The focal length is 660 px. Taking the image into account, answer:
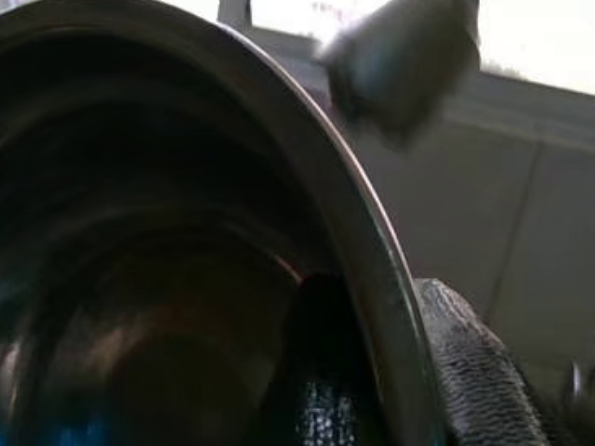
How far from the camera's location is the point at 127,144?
12.3 centimetres

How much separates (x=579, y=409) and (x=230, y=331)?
292 millimetres

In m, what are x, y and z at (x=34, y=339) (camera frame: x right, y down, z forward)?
(-0.057, 0.025, 0.144)

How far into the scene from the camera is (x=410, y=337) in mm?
64

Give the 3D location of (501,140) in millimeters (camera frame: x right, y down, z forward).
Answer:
(138, -55, 440)

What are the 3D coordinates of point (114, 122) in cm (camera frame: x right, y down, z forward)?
(-3.3, -1.8, 11.9)

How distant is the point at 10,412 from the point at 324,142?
4.31 inches

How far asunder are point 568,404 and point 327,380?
34.0cm

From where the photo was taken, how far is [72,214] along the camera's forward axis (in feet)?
0.449

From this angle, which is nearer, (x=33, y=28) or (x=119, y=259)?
(x=33, y=28)

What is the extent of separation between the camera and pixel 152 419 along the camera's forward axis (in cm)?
13.6

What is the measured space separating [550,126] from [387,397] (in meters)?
0.460

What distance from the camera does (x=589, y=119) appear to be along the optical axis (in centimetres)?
47.2

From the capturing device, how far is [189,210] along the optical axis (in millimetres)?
129

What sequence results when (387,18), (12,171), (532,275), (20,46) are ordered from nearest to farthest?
(20,46) → (12,171) → (387,18) → (532,275)

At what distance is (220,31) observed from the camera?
0.080 m

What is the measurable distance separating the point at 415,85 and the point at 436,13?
0.026 meters

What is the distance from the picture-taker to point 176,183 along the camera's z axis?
127 millimetres

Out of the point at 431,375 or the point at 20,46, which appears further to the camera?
the point at 20,46

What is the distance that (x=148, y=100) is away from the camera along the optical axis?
112 mm

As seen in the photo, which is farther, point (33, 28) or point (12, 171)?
point (12, 171)

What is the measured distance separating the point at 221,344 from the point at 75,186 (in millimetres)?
43

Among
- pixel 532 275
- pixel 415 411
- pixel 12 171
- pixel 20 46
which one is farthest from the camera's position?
pixel 532 275
